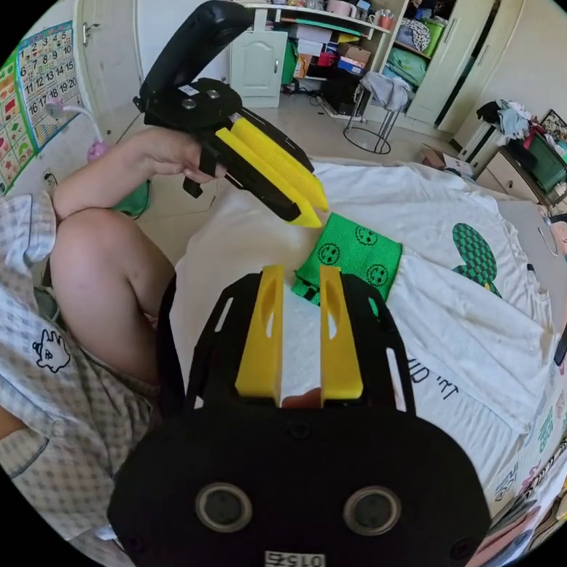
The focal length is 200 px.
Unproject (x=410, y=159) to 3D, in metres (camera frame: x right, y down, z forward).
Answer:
(1.030, -1.011, 1.285)

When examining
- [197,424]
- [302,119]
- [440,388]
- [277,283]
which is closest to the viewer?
[197,424]

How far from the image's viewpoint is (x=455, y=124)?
1325mm

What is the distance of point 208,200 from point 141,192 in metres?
0.352

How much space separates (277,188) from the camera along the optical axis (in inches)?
4.98

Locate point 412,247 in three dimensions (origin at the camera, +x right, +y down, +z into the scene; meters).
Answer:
(0.181, -0.049, 0.249)

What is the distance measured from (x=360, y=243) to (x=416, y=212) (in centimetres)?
17.0

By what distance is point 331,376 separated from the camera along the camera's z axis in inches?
2.47

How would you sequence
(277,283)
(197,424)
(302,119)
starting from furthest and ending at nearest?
(302,119) > (277,283) > (197,424)

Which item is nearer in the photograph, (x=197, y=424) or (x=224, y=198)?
(x=197, y=424)

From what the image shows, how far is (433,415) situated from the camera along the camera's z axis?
0.164 metres

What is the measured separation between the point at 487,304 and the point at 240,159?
0.371 m

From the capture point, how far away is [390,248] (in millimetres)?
216

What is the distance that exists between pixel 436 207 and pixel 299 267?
1.001ft

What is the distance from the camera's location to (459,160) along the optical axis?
1095mm

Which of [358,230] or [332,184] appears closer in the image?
[358,230]

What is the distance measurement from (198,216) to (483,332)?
3.454ft

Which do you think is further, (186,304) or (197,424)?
(186,304)

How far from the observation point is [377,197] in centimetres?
28.6

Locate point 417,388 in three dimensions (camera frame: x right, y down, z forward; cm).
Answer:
(14.3, 11.8, 17.8)

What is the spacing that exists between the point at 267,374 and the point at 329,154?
4.798 ft

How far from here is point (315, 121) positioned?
1.357m

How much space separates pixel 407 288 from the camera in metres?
0.221
